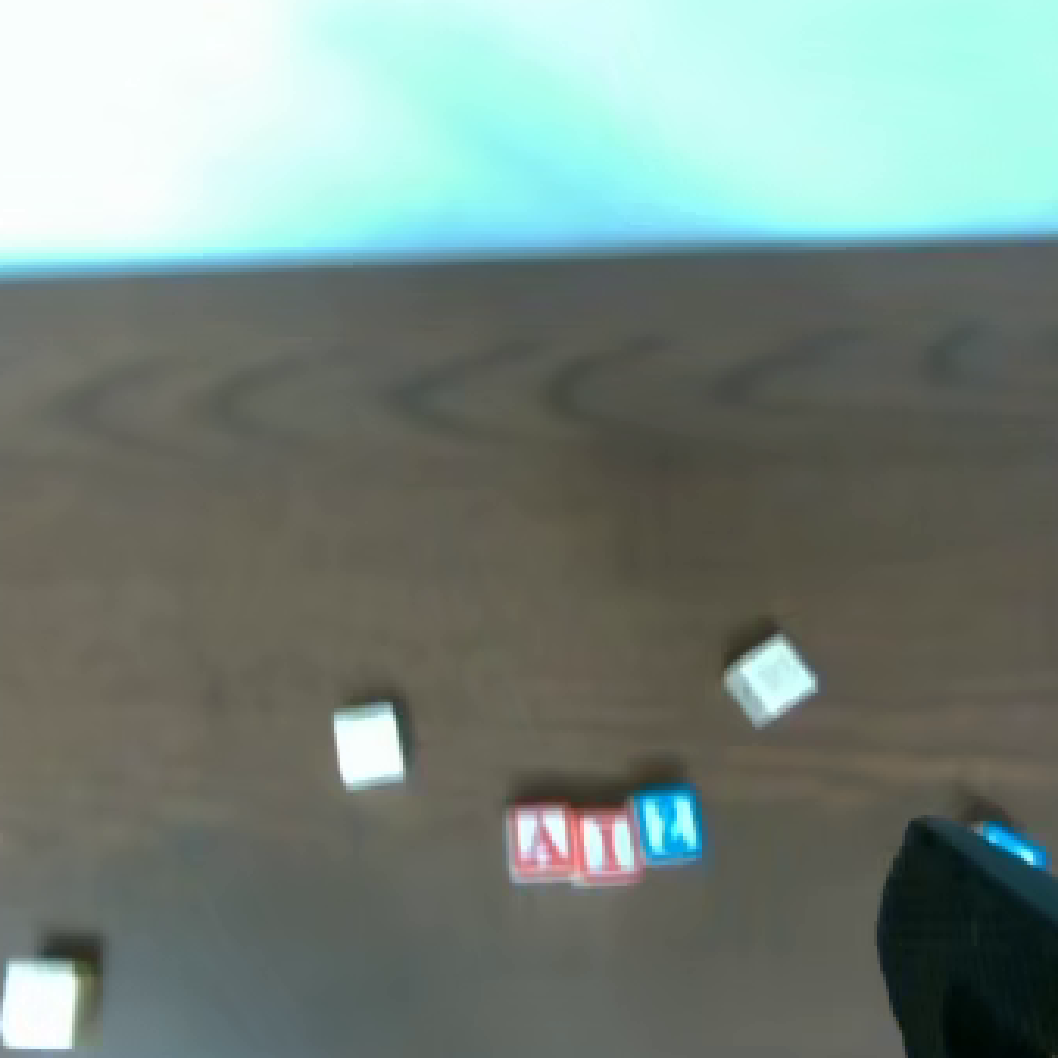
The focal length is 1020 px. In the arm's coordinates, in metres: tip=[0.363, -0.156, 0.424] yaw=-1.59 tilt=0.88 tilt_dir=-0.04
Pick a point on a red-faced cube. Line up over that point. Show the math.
Red-faced cube: pixel (538, 822)
Where the gripper would land: (385, 948)
Error right in the picture ≈ 0.073 m
Error up in the picture ≈ 0.056 m
Picture right, in the arm's axes = (cos(yaw), sin(yaw)) = (cos(-1.59), sin(-1.59)) = (-0.019, -1.000)
Picture up, in the arm's axes = (-sin(yaw), cos(yaw)) = (1.000, -0.019)
Move = error right · picture right + error up · picture up = 0.073 · (-0.019, -1.000) + 0.056 · (1.000, -0.019) = (0.055, -0.074) m
Target = tip + move = (0.363, -0.156) + (0.055, -0.074) = (0.418, -0.230) m
Length of the move = √(0.055² + (-0.074)²) = 0.092 m
Lined up already (within 0.02 m)? 0.092 ≥ 0.02, so no
